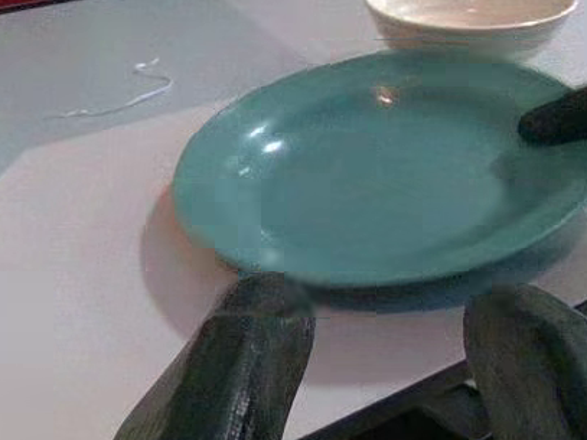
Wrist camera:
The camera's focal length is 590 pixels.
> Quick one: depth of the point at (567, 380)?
It's about 6.4cm away.
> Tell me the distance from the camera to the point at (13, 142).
The camera is 43.4cm from the point at (13, 142).
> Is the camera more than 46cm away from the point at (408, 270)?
no
